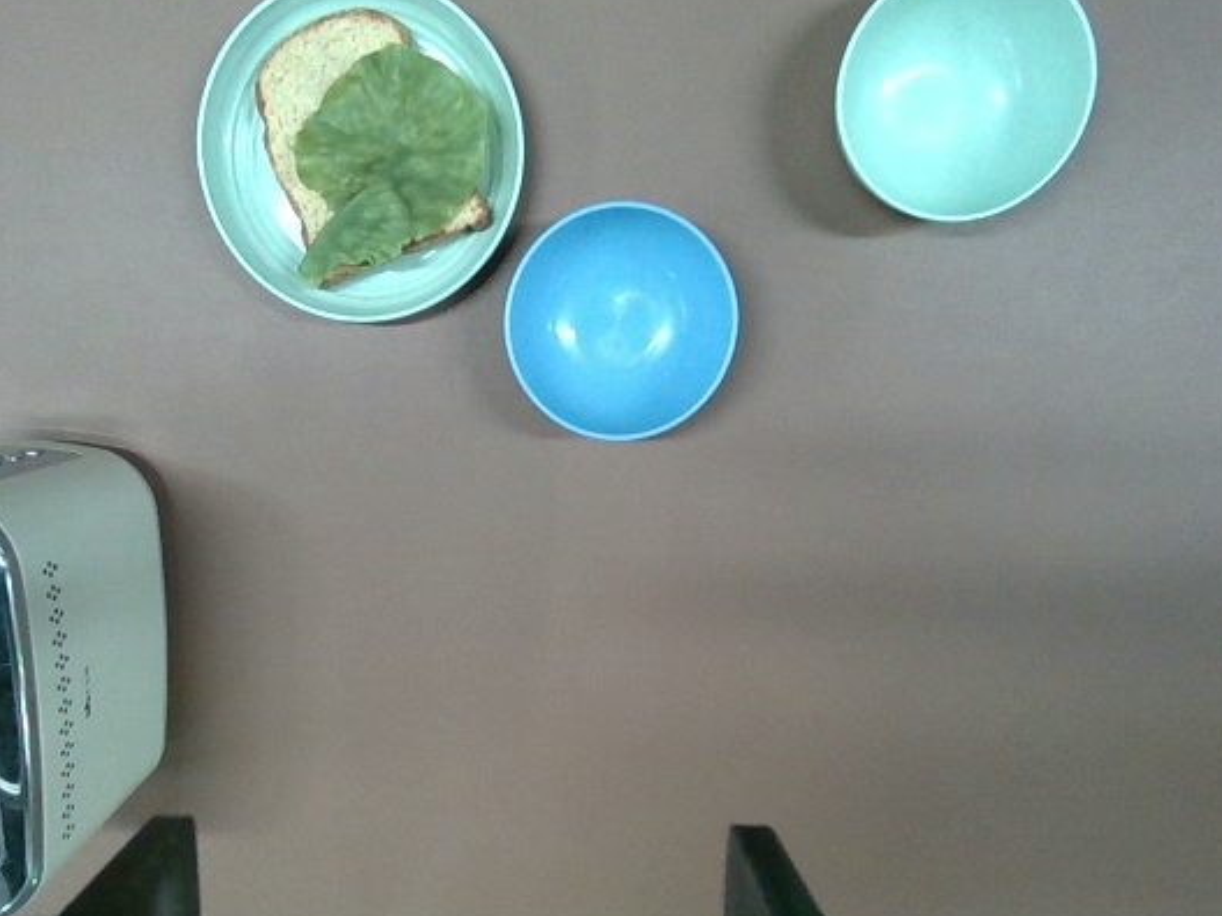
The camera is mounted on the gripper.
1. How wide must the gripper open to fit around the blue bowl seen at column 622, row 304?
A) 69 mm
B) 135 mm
B
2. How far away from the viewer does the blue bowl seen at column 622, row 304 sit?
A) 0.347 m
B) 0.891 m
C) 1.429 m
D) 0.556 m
D
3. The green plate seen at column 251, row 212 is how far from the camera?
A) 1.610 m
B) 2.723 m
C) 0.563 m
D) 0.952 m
C
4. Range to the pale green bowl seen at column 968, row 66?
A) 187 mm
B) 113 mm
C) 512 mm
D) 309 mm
C
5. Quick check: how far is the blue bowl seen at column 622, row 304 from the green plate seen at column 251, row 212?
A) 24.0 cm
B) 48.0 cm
A
